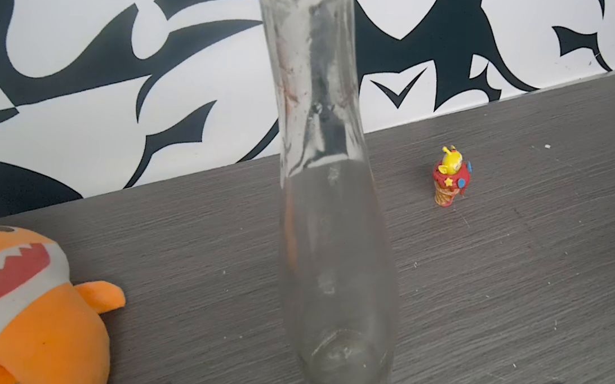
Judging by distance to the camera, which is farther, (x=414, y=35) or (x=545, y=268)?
(x=414, y=35)

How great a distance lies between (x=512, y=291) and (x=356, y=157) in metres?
0.297

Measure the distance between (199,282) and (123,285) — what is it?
0.263ft

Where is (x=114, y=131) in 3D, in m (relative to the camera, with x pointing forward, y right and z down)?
(0.473, -0.223, -0.067)

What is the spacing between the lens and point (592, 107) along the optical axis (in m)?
0.521

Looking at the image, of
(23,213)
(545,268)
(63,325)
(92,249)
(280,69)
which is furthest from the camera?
(23,213)

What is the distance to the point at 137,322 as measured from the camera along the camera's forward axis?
1.277 feet

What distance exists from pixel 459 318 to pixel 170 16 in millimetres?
404

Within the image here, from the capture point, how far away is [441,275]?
14.87 inches

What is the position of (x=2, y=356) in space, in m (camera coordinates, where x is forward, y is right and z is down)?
(0.317, -0.229, 0.117)

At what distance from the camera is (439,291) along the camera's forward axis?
36.6cm

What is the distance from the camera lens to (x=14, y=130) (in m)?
0.449

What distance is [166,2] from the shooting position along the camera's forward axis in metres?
0.397

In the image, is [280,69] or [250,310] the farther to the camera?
[250,310]

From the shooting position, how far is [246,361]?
348 mm

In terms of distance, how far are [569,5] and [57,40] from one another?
0.632 meters

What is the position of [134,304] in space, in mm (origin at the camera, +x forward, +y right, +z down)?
(402, -171, 106)

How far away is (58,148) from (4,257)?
0.539 ft

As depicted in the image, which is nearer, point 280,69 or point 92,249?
point 280,69

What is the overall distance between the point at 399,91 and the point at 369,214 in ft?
1.304

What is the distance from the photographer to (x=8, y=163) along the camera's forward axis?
472mm

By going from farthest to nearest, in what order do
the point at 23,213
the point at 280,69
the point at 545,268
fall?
the point at 23,213
the point at 545,268
the point at 280,69

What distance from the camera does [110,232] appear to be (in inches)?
18.53
